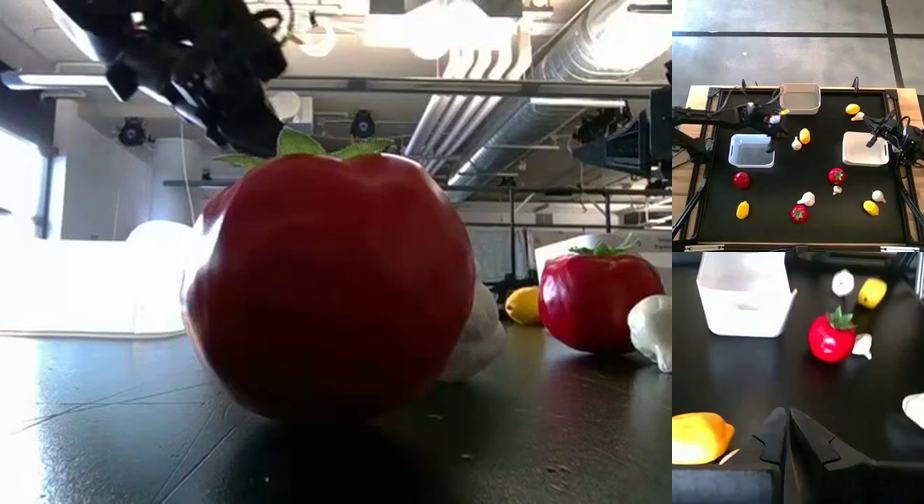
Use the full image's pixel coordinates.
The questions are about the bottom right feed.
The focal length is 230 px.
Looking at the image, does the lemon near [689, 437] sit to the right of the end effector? no
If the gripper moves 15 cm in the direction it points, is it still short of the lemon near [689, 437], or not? no
